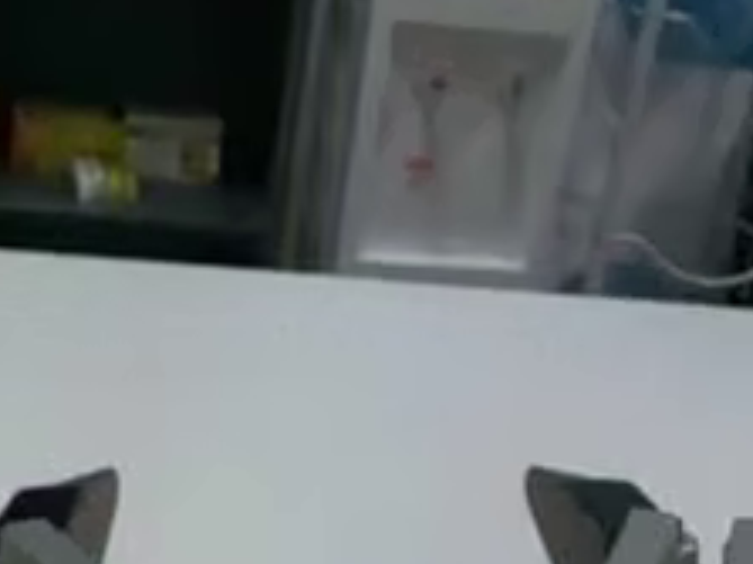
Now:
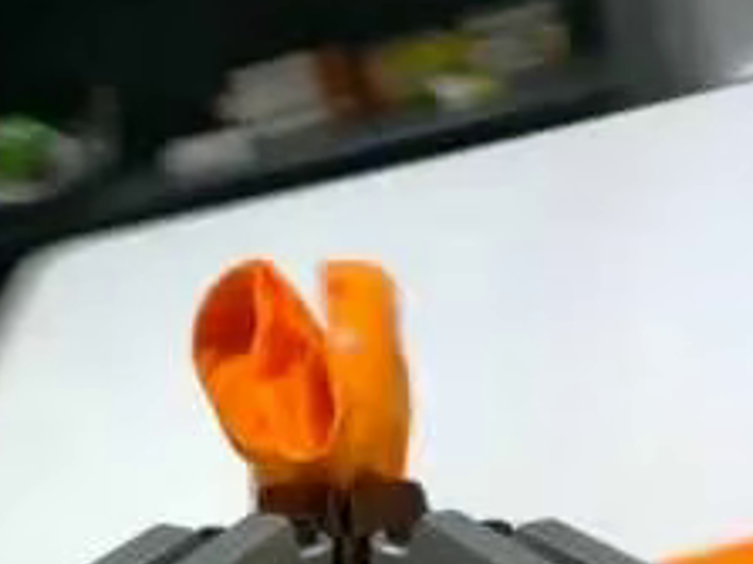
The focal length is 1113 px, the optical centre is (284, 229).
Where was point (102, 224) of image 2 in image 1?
out of view
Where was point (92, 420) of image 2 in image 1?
out of view
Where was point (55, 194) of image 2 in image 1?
out of view
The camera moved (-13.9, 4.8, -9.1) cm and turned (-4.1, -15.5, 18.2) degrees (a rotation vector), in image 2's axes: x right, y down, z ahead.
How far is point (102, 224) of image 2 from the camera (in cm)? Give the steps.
Same point in image 1: out of view, so can't triangulate
Estimated depth ~ 172.9 cm
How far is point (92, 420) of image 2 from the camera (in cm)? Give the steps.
Same point in image 1: out of view, so can't triangulate
Estimated depth ~ 51.9 cm
